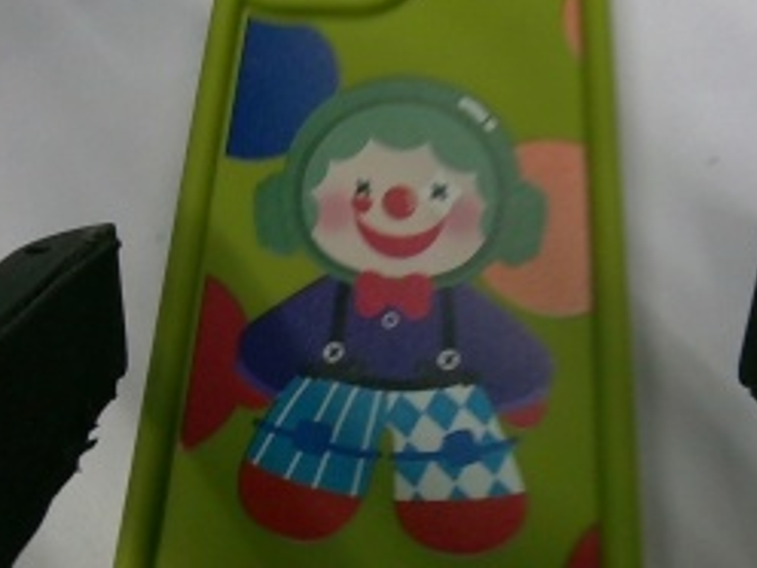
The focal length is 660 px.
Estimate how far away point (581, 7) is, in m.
0.121
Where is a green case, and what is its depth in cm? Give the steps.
Pixel: (386, 416)
Edges: (177, 206), (617, 209)
Span in the image = √((617 − 177)² + (209 − 206)²) = 440 px
Real span ≈ 7.4 cm
Distance from the camera = focal length × real span ÷ span in the image = 660 × 7.4 ÷ 440 = 11.1 cm
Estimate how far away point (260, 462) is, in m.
0.100
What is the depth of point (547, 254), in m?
0.107
